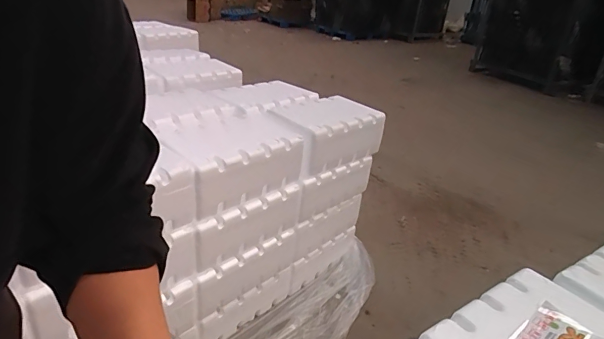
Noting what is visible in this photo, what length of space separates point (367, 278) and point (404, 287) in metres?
0.142

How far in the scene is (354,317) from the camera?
137.9cm

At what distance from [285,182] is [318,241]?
34.1cm

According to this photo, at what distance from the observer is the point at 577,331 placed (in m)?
0.612

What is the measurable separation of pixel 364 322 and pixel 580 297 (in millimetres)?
818

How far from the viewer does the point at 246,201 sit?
1122 mm

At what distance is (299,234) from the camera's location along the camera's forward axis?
1.334 metres

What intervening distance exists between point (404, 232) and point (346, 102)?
0.713 metres

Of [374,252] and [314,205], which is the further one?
[374,252]

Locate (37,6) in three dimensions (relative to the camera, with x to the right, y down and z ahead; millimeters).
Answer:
(-127, -78, 192)

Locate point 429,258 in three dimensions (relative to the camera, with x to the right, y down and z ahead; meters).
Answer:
(0.532, 0.372, 1.671)

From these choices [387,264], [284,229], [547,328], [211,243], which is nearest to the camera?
[547,328]

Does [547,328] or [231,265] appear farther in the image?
[231,265]

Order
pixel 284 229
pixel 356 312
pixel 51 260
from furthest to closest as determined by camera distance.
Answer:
pixel 356 312
pixel 284 229
pixel 51 260

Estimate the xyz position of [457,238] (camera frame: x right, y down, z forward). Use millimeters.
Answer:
(709, 315, 1828)

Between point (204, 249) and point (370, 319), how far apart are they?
0.674 m

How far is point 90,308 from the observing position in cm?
30.1

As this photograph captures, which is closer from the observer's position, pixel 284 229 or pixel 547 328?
pixel 547 328

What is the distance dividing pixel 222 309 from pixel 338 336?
0.397m

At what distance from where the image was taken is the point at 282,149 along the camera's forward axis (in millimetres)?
1133

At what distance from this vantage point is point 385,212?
1949mm

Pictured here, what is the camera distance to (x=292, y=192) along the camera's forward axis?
1.238 m

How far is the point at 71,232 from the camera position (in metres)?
0.303
